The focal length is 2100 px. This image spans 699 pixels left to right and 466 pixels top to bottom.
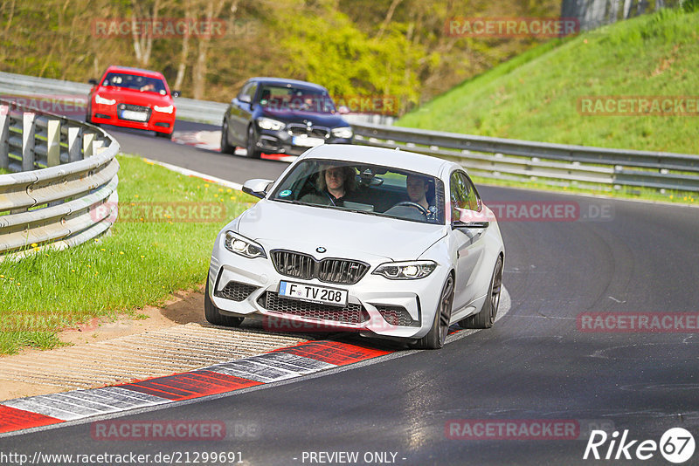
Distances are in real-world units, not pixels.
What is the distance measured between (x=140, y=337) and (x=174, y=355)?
125 centimetres

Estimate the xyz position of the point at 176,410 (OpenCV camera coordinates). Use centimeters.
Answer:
(-101, 104, 1234)

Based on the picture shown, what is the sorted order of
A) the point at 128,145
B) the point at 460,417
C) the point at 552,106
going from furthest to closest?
the point at 552,106 → the point at 128,145 → the point at 460,417

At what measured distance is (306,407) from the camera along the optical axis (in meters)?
12.8

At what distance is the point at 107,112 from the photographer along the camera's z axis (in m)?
52.6

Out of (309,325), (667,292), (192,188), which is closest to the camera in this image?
(309,325)

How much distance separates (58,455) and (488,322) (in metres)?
9.23

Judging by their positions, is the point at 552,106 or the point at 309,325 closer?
the point at 309,325

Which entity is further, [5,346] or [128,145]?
[128,145]

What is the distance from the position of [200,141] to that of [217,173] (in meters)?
17.6

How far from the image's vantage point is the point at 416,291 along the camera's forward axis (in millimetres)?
16016

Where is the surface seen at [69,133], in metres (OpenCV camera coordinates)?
(-4.24, -1.50, 31.83)

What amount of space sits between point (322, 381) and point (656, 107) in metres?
48.9

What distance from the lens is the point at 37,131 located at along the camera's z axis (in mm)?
35844

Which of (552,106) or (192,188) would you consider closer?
(192,188)

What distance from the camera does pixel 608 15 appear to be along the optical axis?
77125 millimetres

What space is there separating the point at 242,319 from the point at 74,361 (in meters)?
3.05

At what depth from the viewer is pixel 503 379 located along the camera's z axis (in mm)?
15102

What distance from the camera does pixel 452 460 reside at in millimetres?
11078

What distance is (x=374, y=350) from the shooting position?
1662 cm

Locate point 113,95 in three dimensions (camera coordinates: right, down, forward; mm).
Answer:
(-5871, -3418, 52250)

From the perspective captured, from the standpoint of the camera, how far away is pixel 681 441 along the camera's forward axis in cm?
1222

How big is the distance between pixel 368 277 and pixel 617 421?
337cm
